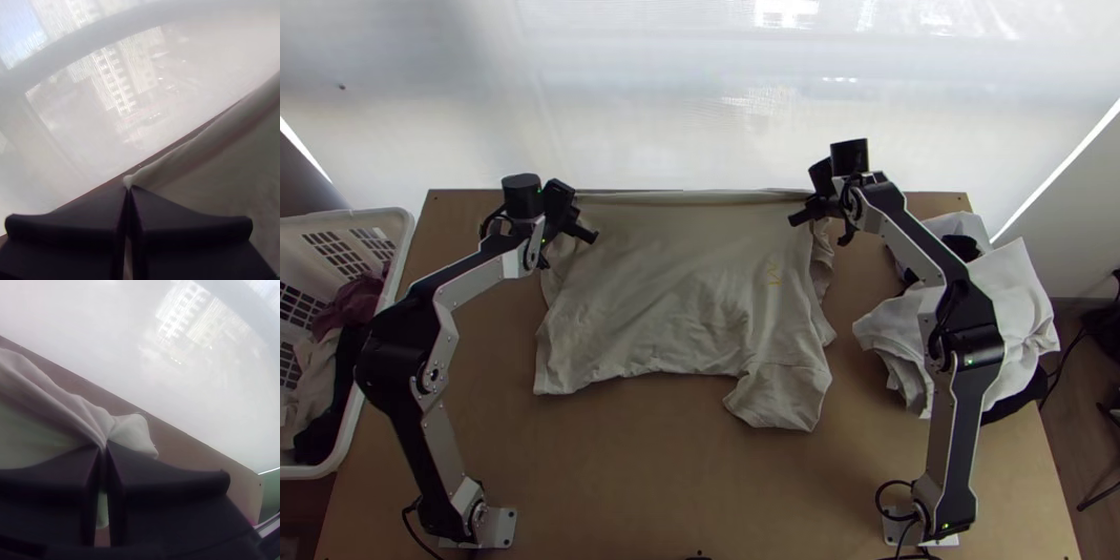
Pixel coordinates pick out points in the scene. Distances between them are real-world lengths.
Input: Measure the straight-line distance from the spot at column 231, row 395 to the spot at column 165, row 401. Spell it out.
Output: One hundred sixty-one millimetres.
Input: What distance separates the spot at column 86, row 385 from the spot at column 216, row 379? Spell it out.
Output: Two hundred thirty-seven millimetres.
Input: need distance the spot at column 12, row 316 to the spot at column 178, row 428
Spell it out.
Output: Three hundred thirteen millimetres.
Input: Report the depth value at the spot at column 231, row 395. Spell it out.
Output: Three hundred twenty-seven millimetres.
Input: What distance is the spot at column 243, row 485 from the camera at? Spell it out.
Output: Two hundred eighty-two millimetres.
